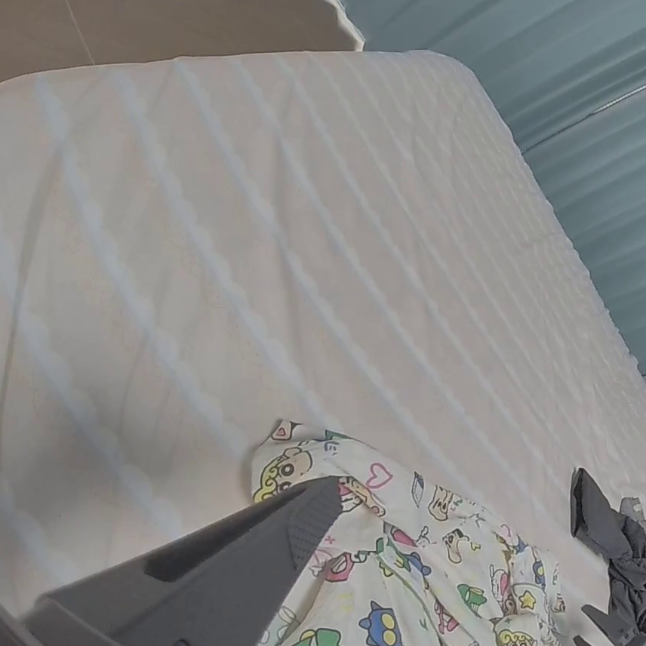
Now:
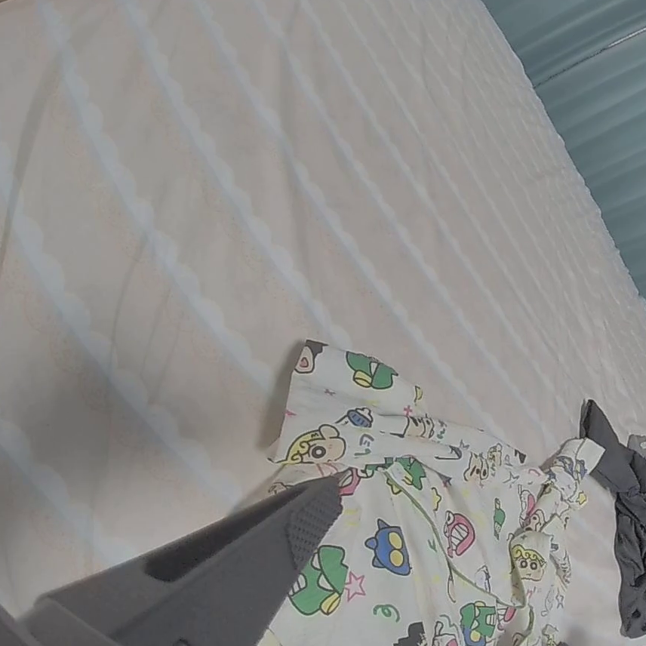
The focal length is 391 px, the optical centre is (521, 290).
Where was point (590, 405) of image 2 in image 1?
[581, 473]
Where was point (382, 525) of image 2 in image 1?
[375, 607]
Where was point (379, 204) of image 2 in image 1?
[371, 289]
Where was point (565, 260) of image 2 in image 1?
[554, 328]
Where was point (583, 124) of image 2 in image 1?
[572, 186]
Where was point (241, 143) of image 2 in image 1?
[237, 236]
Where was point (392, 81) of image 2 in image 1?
[384, 162]
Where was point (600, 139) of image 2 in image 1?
[588, 199]
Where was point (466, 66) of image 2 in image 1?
[456, 139]
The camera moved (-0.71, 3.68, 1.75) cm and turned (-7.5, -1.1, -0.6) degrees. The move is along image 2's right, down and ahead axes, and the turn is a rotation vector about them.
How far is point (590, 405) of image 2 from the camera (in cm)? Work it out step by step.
Same point in image 1: (581, 473)
Lens distortion: too large to triangulate
Depth by eye ≈ 70.8 cm
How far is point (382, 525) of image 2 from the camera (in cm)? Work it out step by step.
Same point in image 1: (375, 607)
Lens distortion: too large to triangulate
Depth by eye ≈ 27.5 cm
